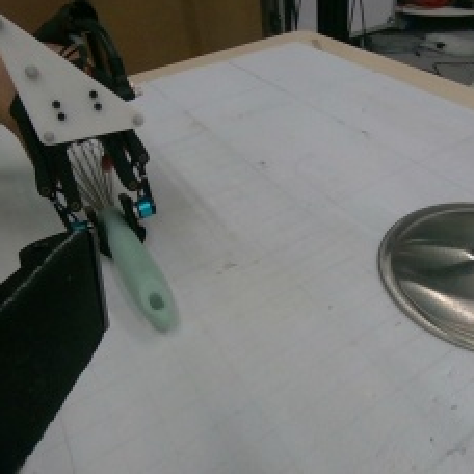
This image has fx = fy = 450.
Input: How far should the jaws open to grab the pale teal handle seen at x=140, y=273? In centimeters, please. Number only.
Output: 2.5
